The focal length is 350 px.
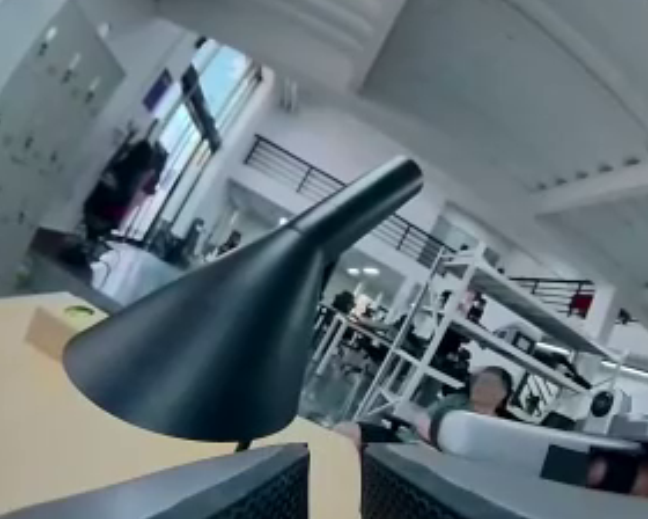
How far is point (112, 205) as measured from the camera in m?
2.71

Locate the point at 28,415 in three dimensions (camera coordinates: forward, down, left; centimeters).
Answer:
(39.5, 22.1, 42.8)

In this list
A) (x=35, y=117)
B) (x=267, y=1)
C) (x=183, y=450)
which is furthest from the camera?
(x=267, y=1)

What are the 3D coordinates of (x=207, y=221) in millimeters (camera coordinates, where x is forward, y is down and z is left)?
(4689, -531, 1600)

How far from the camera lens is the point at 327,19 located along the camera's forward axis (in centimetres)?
227.6

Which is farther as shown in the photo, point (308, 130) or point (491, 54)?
point (308, 130)

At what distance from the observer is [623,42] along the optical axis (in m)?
1.25

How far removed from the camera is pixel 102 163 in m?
3.16

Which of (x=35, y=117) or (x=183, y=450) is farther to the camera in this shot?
(x=35, y=117)

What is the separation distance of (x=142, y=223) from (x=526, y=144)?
14.721 ft

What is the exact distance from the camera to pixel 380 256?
194.98 inches

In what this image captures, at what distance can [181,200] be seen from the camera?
180.98 inches

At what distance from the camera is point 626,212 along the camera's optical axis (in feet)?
7.69

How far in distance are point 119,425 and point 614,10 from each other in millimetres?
2289

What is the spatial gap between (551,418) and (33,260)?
407.1 centimetres

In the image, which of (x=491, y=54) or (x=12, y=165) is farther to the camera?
(x=491, y=54)

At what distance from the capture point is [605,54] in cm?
137.7

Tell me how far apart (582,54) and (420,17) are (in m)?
0.95

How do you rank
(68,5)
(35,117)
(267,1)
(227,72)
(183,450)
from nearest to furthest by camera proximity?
(183,450), (68,5), (35,117), (267,1), (227,72)

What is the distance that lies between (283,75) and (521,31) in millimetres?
1883

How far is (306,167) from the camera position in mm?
4814

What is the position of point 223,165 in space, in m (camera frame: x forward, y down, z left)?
(4.666, -1.292, 1.377)

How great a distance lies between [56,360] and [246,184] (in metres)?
4.31
